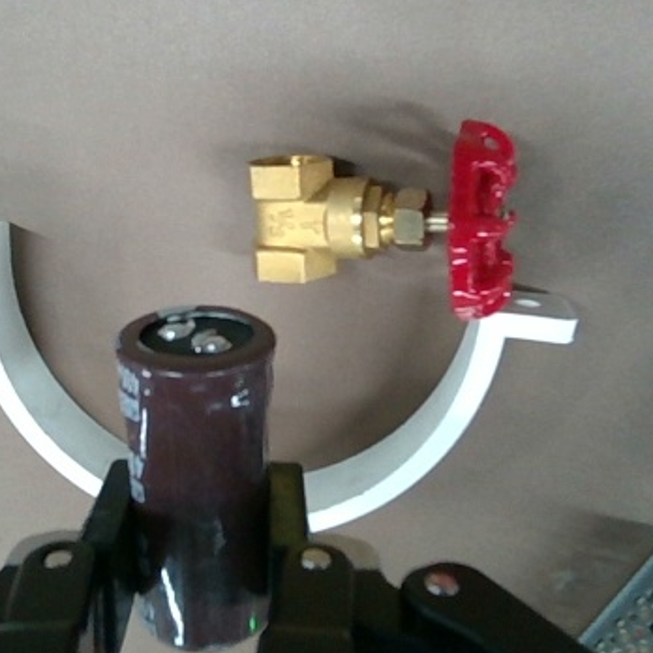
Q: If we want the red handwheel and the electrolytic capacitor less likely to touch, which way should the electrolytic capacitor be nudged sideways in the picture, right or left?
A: left
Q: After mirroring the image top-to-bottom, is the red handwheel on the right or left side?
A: right
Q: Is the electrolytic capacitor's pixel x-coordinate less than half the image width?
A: yes
